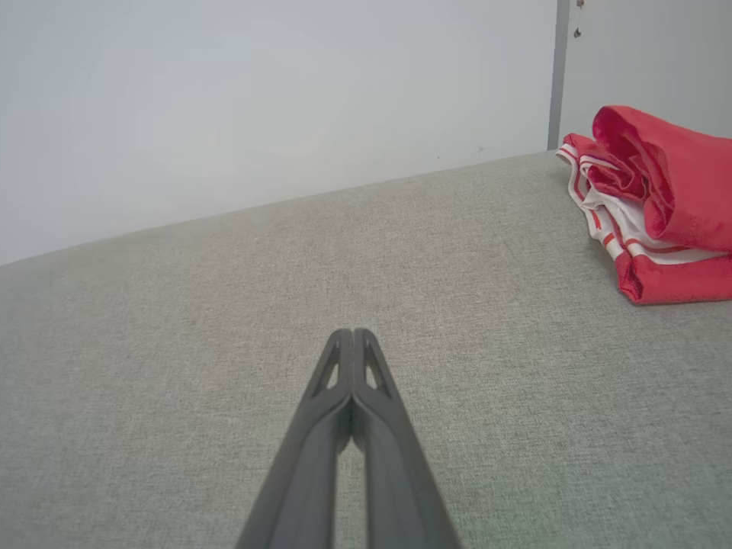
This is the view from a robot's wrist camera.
What distance is the garment near column 707, row 206 from the camera at? Tell me briefly.
Answer: Its depth is about 20.3 cm.
The spot at column 229, row 424 — depth? Tell me briefly.
Answer: 19.6 cm or so.
Checking: how far is the spot at column 519, row 142 from the garment near column 707, row 206? Tell me briefly.
Answer: I get 42.4 cm.
Depth to the spot at column 519, row 142, please. Tell me briefly.
Answer: Maybe 58.9 cm.
What depth does the camera see the spot at column 560, row 79 at? Tell me briefly.
Answer: Maybe 54.9 cm.
distance from camera to the spot at column 277, row 255? Tell me briefly.
Answer: Looks like 31.2 cm.
